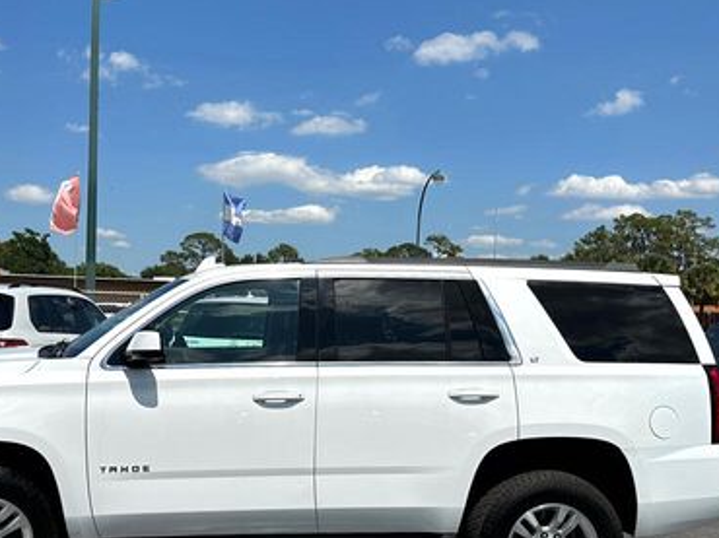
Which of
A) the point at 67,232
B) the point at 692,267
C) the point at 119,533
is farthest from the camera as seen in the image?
the point at 692,267

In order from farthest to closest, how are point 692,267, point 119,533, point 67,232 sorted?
point 692,267 > point 67,232 > point 119,533

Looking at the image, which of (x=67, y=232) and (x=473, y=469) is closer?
(x=473, y=469)

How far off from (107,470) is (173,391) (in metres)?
0.53

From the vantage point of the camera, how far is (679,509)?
16.7 feet

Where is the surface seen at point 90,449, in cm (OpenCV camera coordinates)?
(-137, 92, 446)

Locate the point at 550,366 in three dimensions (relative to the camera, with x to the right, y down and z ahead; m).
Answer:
(1.03, 0.53, 5.01)

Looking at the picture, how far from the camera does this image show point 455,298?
16.8 feet

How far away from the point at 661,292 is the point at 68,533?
3.55m

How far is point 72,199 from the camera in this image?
23531 millimetres

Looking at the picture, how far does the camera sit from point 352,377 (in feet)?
15.6

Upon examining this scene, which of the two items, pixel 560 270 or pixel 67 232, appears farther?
pixel 67 232

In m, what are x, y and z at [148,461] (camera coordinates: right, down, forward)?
(-1.07, 0.98, 4.49)

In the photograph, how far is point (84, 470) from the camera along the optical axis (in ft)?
14.6

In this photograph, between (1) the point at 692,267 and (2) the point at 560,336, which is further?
(1) the point at 692,267

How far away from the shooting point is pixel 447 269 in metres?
5.20

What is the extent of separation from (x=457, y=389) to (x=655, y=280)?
1404 millimetres

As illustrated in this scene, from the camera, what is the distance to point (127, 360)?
4.56 m

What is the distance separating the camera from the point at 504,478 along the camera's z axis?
16.5 ft

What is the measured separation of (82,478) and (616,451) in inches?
114

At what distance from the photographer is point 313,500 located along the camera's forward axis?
465 centimetres

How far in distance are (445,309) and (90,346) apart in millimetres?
1950

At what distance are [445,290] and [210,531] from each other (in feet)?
6.03
